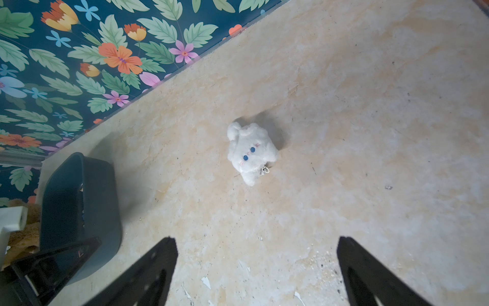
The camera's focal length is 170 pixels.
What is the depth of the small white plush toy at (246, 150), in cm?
24.0
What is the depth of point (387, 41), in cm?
24.2
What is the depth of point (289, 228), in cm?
23.7
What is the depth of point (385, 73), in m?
0.234
